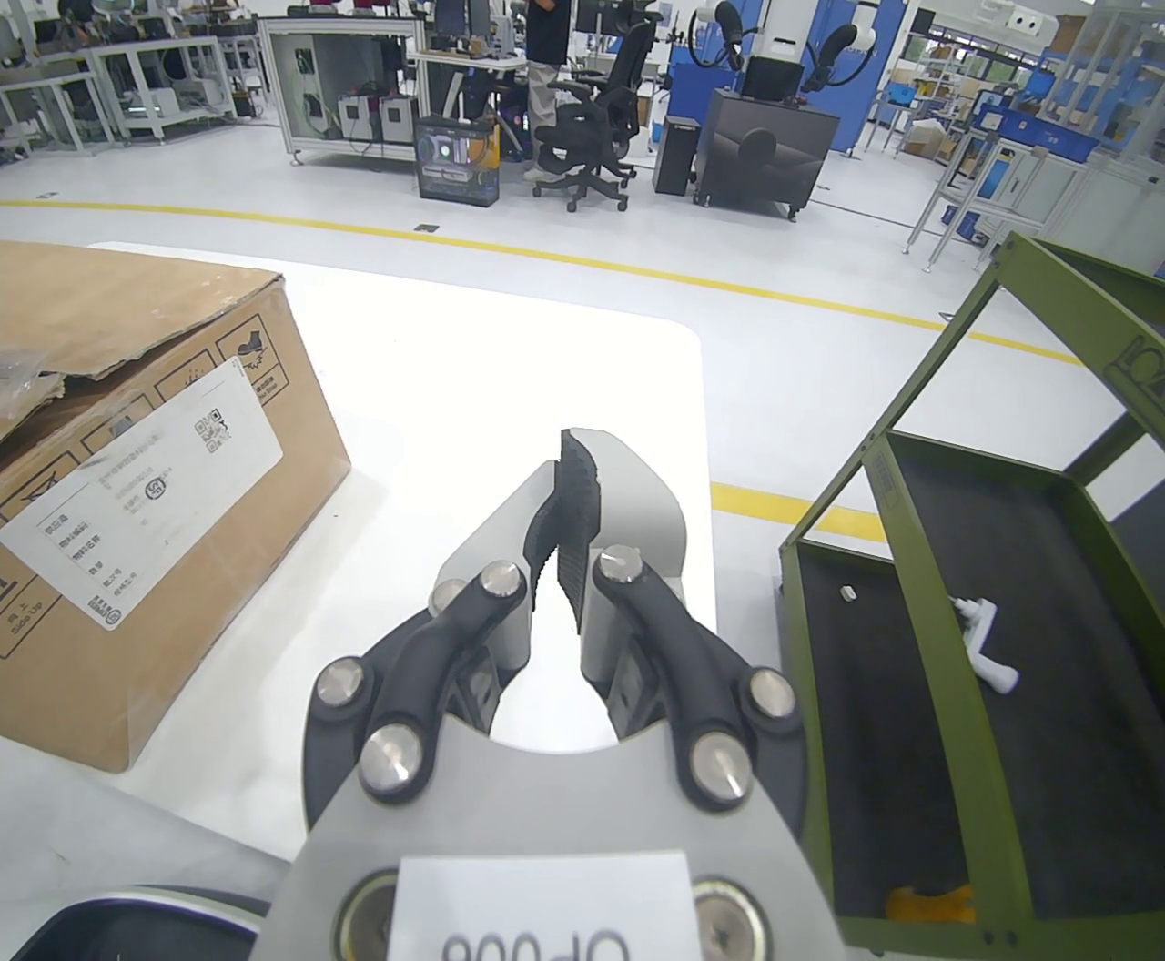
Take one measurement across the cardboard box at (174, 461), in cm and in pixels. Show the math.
Actual span: about 25.0 cm
Opposite edges: (174, 260), (174, 696)
Apparent span = 696 - 260 = 436 px
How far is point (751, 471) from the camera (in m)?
1.27
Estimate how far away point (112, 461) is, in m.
0.18
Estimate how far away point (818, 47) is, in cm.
259.6
